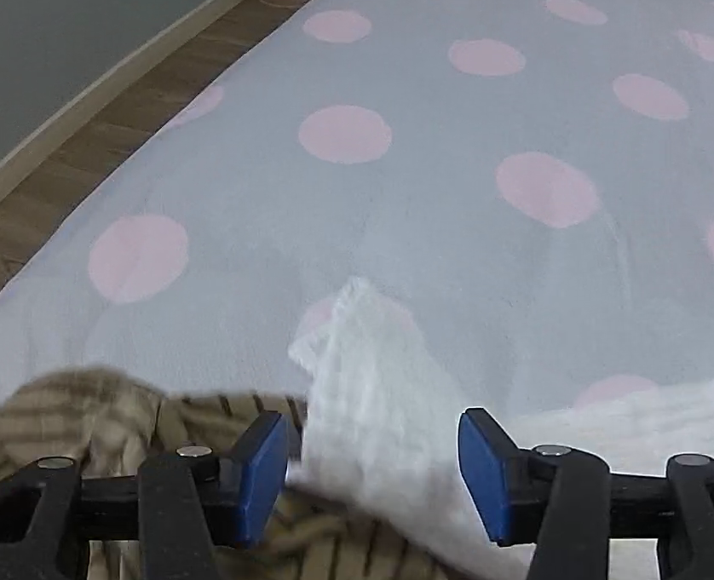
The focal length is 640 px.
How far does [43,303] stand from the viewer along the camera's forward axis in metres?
0.352

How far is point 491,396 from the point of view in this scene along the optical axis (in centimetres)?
29.7

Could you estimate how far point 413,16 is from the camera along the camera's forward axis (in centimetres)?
58.7

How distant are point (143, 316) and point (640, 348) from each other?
10.58 inches

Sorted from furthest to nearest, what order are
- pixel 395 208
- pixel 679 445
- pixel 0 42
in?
pixel 0 42 > pixel 395 208 > pixel 679 445

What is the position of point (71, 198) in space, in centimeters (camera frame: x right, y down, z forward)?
(-54.7, -17.3, 113.0)

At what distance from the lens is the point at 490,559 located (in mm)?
192

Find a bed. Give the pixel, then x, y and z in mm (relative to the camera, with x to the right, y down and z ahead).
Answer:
[544, 113], at (143, -135, 464)

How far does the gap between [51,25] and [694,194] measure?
1.183m

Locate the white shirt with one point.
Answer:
(391, 386)

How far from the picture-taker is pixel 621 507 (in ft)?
0.306

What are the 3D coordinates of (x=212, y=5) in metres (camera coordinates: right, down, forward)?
(-0.391, -0.758, 1.566)

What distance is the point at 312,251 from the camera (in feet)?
1.210

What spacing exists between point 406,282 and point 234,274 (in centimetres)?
9.7

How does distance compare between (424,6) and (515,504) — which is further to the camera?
(424,6)

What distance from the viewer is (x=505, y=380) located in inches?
11.92

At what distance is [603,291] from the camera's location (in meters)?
0.340

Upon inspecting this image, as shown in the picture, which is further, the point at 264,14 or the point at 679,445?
the point at 264,14

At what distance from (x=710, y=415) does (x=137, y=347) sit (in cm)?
29.9

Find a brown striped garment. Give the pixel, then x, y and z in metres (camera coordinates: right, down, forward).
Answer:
(75,411), at (-0.112, 0.048, 0.234)
